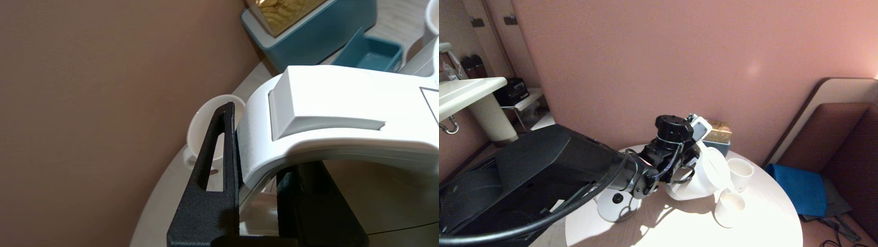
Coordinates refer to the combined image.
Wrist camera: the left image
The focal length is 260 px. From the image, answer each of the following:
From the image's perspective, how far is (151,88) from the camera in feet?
1.300

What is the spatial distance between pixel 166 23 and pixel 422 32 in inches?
13.80

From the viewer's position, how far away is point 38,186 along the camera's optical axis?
1.248 ft

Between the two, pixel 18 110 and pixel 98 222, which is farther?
pixel 98 222

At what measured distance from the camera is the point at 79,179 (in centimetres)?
41.0

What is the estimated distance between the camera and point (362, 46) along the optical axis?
343 millimetres

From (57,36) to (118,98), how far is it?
0.351 ft

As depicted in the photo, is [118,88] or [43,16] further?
[118,88]

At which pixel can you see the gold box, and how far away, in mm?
(291,1), 319 mm

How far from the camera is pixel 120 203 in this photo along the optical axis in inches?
18.97

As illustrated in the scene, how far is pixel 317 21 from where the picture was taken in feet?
1.116

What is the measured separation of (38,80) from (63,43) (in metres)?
0.055

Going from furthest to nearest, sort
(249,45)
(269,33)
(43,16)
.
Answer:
(249,45)
(269,33)
(43,16)

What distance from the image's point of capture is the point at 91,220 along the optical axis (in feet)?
1.526

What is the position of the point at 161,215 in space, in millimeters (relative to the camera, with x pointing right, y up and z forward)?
(-99, -157, 446)

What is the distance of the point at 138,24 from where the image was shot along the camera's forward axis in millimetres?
339

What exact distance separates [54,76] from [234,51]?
0.873 ft

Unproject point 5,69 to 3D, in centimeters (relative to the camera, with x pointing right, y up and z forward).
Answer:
(-23.4, 6.0, 29.0)
